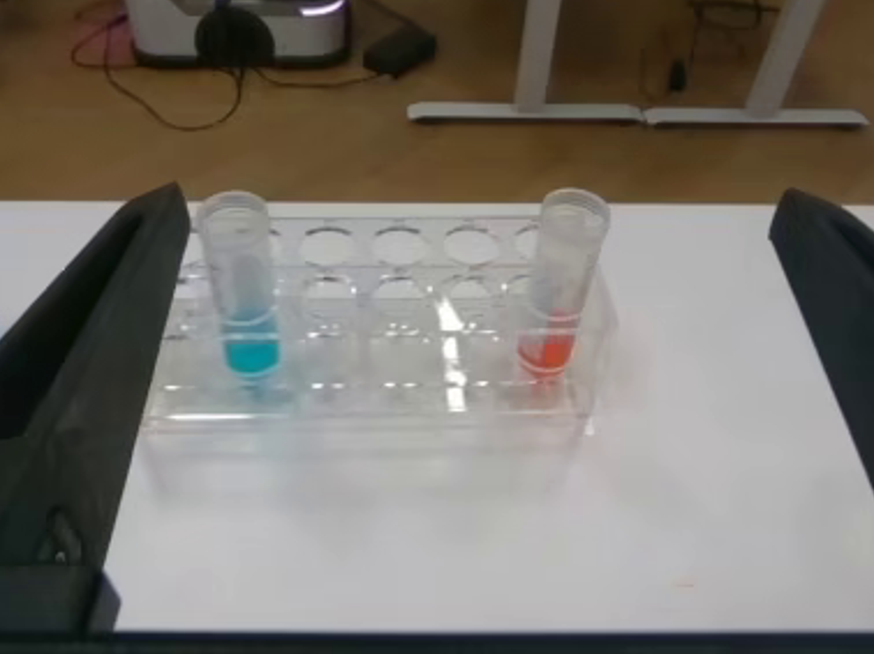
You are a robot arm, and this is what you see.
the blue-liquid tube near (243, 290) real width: 3 cm
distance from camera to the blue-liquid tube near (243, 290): 33 cm
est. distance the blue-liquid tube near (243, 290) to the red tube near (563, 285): 14 cm
